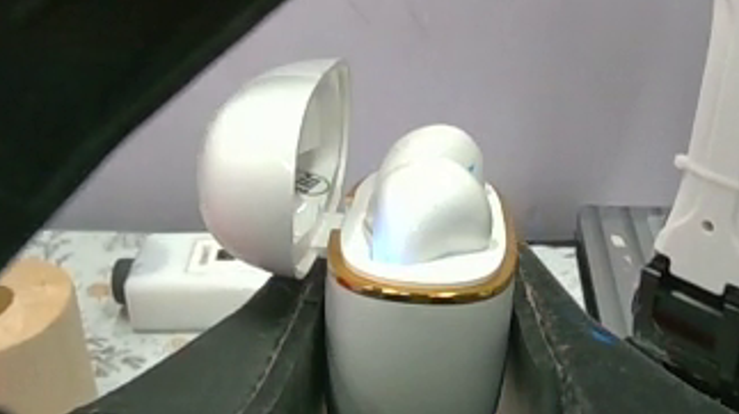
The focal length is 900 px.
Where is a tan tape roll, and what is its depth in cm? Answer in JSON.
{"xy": [1, 346], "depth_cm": 50.2}
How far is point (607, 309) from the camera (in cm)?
70.8
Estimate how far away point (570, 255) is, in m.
0.783
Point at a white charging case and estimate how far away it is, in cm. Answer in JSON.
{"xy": [417, 332], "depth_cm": 10.2}
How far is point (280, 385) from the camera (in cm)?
8.5
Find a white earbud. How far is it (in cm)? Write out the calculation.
Position in the image: (428, 207)
Edges: (372, 218), (487, 199)
Size in the image = √((487 - 372)² + (218 - 199)²) = 117 px
Actual size ≈ 1.5 cm
Distance from the camera = focal length · actual size / size in the image = 900 · 1.5 / 117 = 11.5 cm
